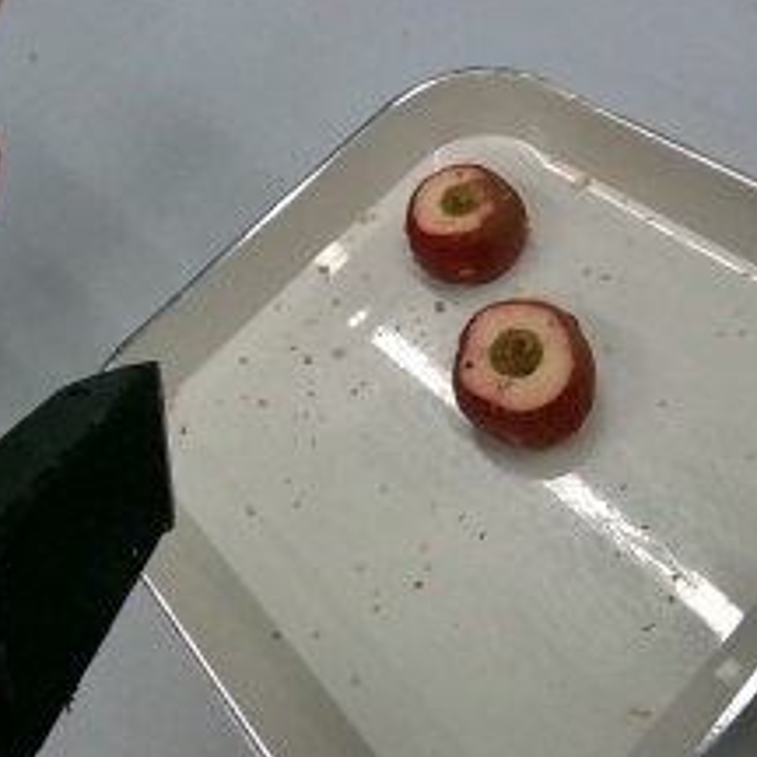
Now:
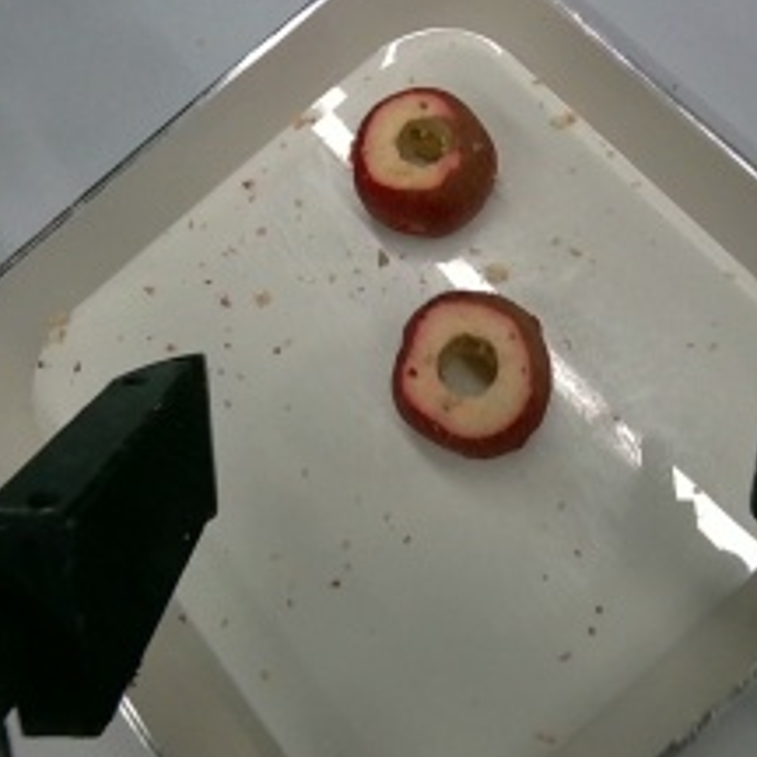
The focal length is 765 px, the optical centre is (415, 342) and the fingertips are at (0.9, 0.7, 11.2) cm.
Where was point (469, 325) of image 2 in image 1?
[515, 321]
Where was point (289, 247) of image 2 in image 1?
[359, 310]
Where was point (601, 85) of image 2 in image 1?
[604, 145]
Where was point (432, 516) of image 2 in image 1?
[503, 511]
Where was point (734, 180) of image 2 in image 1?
[732, 194]
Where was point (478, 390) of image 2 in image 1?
[527, 372]
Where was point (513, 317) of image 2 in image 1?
[551, 309]
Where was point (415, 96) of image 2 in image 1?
[452, 170]
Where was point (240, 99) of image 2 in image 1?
[315, 201]
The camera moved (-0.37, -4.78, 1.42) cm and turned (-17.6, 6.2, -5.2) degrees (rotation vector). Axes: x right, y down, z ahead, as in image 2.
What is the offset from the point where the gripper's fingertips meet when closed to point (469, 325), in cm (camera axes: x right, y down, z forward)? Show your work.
Same point in image 1: (515, 321)
Lens distortion: small
Corrected for the turn = (515, 321) rotated by (17.6, -6.2, 5.2) degrees = (447, 83)
Shift in y = 83 − 325 = -242 px
Pixels from centre = 83 − 342 = -259 px
Depth = (focal length × move down − pixels from centre × move ahead) / shift = (765 × (-4.78) − (-259) × 1.42) / (-242) = (-3656.7 − (-367.78)) / (-242) = -3288.92 / (-242) = 13.6 cm
Right of the camera = (x − centre x) × depth / focal length = (469 − 415) × 13.6 / 765 = 1.0 cm
Down from the camera = (y − centre y) × depth / focal length = (325 − 342) × 13.6 / 765 = -0.3 cm
Offset = (right, down, depth) − fingertips = (1.0, -0.3, 13.6) − (0.9, 0.7, 11.2) = (0.1, -1.0, 2.4) cm
Between the fingers? no
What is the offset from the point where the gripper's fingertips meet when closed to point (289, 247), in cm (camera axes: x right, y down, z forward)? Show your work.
Same point in image 1: (359, 310)
Lens distortion: small
Corrected for the turn = (359, 310) rotated by (17.6, -6.2, 5.2) degrees = (283, 52)
Shift in y = 52 − 247 = -195 px
Pixels from centre = 52 − 342 = -290 px
Depth = (focal length × move down − pixels from centre × move ahead) / shift = (765 × (-4.78) − (-290) × 1.42) / (-195) = (-3656.7 − (-411.8)) / (-195) = -3244.9 / (-195) = 16.6 cm
Right of the camera = (x − centre x) × depth / focal length = (289 − 415) × 16.6 / 765 = -2.7 cm
Down from the camera = (y − centre y) × depth / focal length = (247 − 342) × 16.6 / 765 = -2.1 cm
Offset = (right, down, depth) − fingertips = (-2.7, -2.1, 16.6) − (0.9, 0.7, 11.2) = (-3.6, -2.8, 5.4) cm
Between the fingers? no
